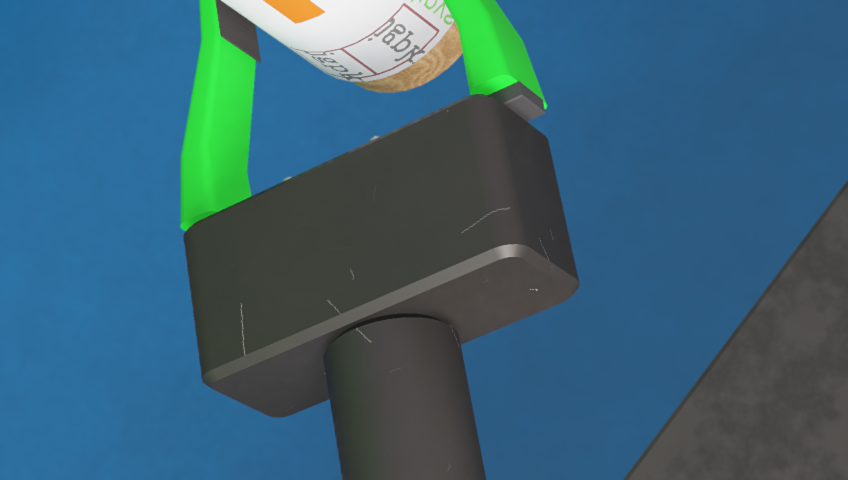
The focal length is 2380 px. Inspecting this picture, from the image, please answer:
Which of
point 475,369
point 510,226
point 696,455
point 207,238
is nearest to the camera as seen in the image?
point 510,226

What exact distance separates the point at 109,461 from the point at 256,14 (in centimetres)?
96.3

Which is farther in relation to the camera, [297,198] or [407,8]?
[407,8]

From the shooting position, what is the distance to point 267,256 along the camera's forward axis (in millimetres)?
765

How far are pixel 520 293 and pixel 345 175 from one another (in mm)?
68

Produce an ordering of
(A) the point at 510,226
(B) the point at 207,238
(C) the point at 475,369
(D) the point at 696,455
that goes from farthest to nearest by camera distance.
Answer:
1. (C) the point at 475,369
2. (D) the point at 696,455
3. (B) the point at 207,238
4. (A) the point at 510,226

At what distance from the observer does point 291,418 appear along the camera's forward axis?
173.4 centimetres

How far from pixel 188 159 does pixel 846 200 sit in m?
0.40

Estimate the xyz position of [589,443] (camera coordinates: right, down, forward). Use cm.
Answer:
(12.0, 14.7, 172.4)

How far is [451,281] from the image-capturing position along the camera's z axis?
729mm

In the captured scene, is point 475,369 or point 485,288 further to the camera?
point 475,369

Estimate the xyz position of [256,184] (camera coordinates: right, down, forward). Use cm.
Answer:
(-12.6, -4.2, 179.1)

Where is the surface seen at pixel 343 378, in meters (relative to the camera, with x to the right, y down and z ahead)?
(-0.025, 0.043, 0.737)

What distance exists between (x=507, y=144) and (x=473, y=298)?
4.9 cm

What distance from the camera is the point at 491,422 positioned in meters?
1.73

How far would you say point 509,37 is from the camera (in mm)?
773

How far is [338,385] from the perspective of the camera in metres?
0.74

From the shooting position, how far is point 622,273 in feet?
5.78

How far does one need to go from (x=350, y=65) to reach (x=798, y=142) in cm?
99.9

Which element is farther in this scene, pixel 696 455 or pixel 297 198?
pixel 696 455

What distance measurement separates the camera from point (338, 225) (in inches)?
29.70

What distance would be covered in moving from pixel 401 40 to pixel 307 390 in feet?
0.44

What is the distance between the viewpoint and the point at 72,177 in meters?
1.80
